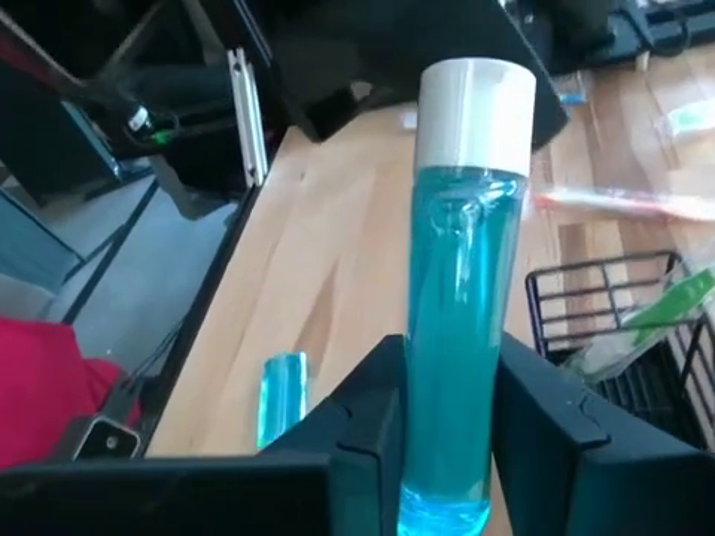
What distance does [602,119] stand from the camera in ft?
1.437

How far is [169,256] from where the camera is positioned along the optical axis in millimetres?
2107

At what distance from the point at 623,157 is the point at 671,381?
216mm

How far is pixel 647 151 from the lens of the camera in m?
0.394

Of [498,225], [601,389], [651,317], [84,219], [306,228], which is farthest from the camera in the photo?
[84,219]

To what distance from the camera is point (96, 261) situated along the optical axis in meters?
2.324

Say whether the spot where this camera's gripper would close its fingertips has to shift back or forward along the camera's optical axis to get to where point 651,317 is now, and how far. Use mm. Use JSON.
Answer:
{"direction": "forward", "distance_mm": 98}

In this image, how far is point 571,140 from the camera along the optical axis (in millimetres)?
436

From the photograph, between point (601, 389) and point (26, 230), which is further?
point (26, 230)

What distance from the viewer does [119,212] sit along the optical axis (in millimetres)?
2563

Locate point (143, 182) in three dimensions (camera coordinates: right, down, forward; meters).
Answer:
(-1.128, -0.456, 2.684)

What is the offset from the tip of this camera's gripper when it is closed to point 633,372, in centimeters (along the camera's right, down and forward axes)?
(14.7, 4.5, 17.1)

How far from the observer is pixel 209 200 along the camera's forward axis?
144.3cm

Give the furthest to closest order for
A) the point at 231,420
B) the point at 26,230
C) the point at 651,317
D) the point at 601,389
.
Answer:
the point at 26,230 > the point at 231,420 > the point at 601,389 > the point at 651,317

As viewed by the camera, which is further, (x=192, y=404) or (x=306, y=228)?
(x=306, y=228)

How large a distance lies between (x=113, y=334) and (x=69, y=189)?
1460 millimetres

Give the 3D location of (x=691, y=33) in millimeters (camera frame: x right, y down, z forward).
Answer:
(333, -234, 450)

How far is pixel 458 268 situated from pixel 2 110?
3169 mm

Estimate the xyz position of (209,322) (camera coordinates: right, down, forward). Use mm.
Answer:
(-134, 50, 455)

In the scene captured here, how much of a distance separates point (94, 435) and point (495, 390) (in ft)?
1.146

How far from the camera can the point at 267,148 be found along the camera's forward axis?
23.69 inches

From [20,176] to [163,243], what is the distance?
131.0 centimetres

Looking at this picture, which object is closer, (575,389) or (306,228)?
(575,389)

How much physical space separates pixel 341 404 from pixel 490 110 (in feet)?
0.189

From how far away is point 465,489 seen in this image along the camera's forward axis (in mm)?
88

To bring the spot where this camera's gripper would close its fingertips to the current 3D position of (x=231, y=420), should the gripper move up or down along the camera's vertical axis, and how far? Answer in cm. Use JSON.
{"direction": "down", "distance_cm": 9.7}

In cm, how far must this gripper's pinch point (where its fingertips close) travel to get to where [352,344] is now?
27.5
